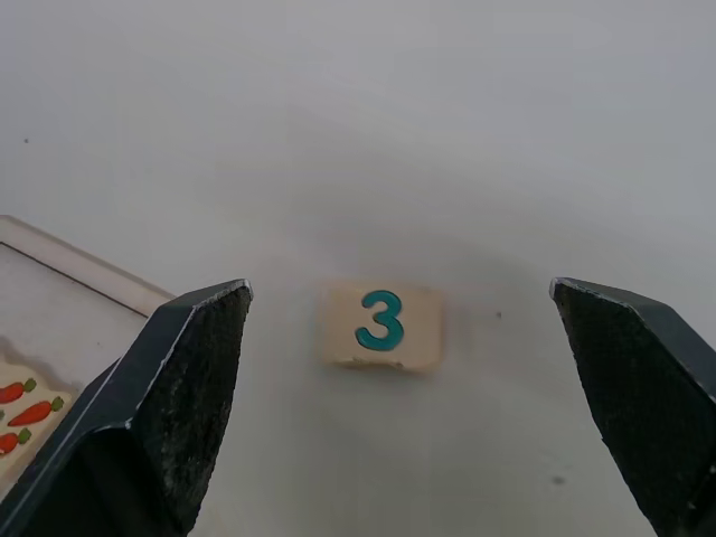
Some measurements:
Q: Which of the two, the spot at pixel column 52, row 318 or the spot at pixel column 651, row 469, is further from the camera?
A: the spot at pixel column 52, row 318
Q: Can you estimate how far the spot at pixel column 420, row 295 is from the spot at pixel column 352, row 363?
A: ~3.1 cm
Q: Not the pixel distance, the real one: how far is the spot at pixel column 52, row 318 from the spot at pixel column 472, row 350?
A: ~13.4 cm
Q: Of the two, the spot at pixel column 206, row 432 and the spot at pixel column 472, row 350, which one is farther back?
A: the spot at pixel column 472, row 350
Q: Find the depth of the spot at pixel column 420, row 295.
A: ~14.1 cm
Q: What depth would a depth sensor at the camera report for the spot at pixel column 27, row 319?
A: ~14.0 cm
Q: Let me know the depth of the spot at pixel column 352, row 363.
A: ~12.8 cm
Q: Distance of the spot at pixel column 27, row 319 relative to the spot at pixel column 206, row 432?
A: ~10.5 cm
